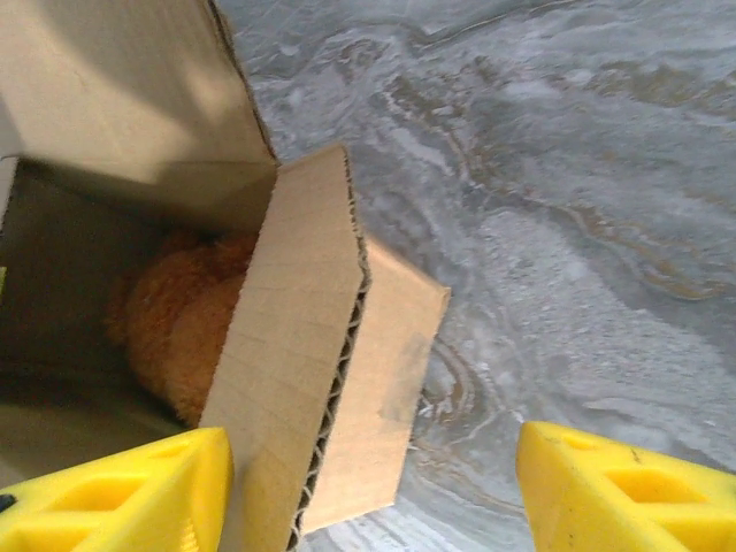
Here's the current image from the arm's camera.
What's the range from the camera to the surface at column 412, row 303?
approximately 0.241 meters
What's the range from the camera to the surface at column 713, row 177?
approximately 0.237 meters
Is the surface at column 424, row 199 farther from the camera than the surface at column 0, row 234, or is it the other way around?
the surface at column 424, row 199
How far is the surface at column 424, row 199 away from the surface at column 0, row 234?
approximately 0.250 meters
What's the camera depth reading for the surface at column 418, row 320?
approximately 0.253 meters
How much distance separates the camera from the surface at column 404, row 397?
approximately 0.254 meters
